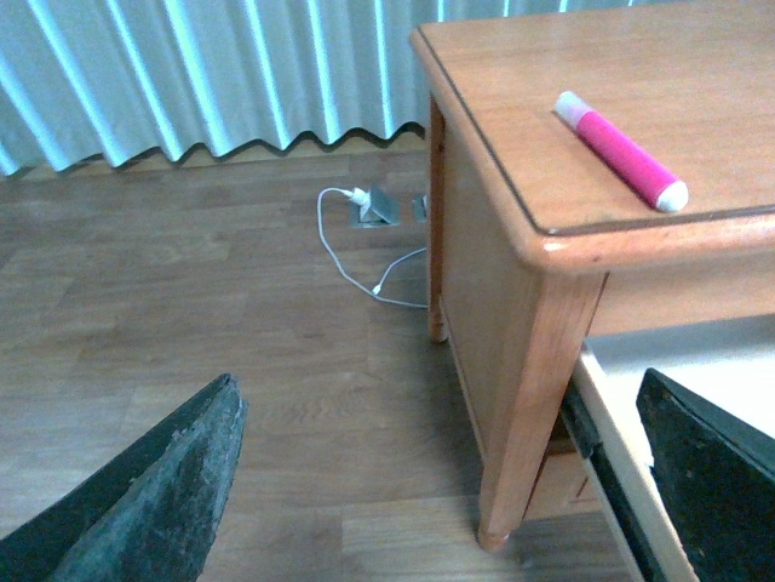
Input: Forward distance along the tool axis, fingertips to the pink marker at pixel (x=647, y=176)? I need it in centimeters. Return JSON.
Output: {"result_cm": 17.6}
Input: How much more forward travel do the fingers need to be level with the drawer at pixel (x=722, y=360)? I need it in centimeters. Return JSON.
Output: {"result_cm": 25.7}
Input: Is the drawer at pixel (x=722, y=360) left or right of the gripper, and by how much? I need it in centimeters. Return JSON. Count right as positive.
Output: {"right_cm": 28.4}
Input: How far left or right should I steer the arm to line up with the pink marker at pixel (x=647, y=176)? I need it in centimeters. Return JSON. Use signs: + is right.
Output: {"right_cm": 13.0}
